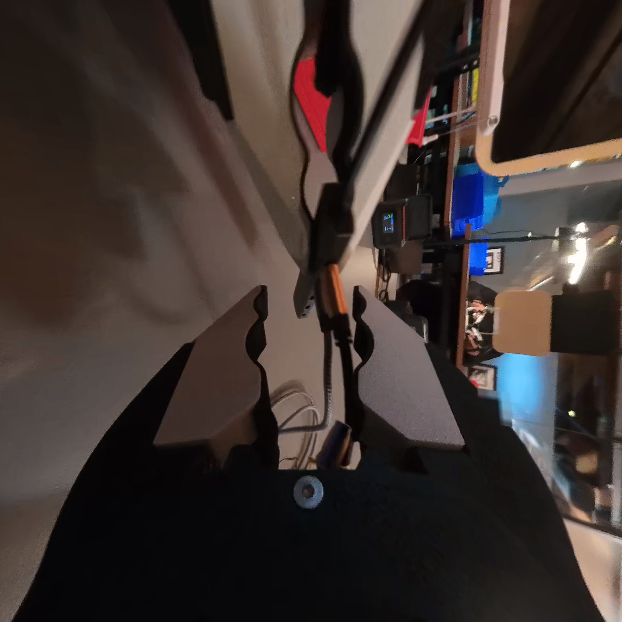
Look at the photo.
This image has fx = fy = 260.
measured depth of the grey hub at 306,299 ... 13.7 centimeters
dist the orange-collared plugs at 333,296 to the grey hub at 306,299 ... 3.6 centimeters
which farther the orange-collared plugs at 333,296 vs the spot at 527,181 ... the spot at 527,181
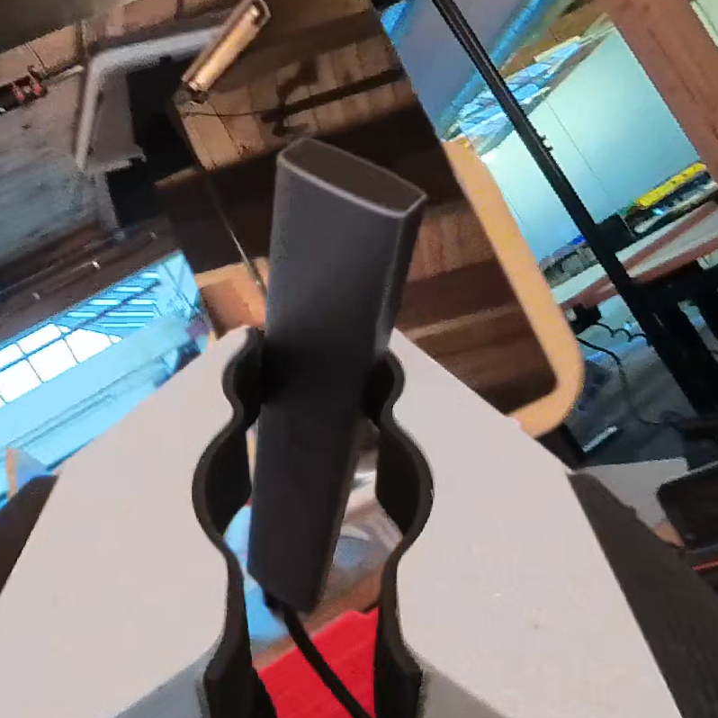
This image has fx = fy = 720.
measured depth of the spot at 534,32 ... 494.9 centimeters
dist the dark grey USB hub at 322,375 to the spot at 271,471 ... 3.0 centimeters
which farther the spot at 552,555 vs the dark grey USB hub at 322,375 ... the dark grey USB hub at 322,375
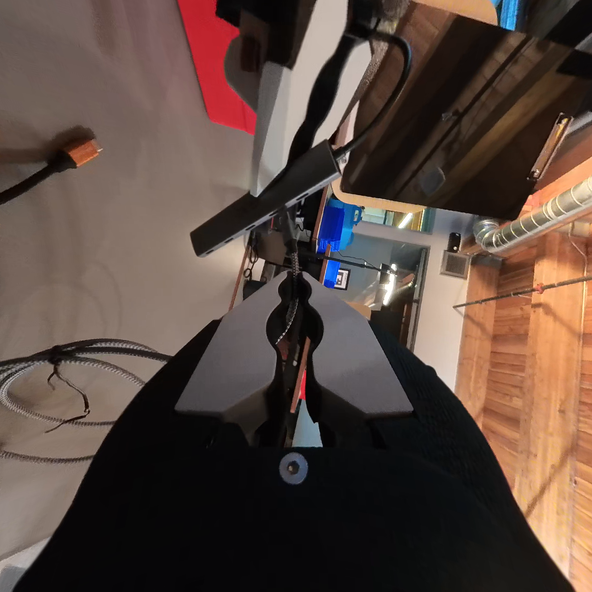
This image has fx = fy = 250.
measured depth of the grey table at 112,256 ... 21.3 centimeters
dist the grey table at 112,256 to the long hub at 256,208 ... 14.4 centimeters
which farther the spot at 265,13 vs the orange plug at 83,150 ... the orange plug at 83,150
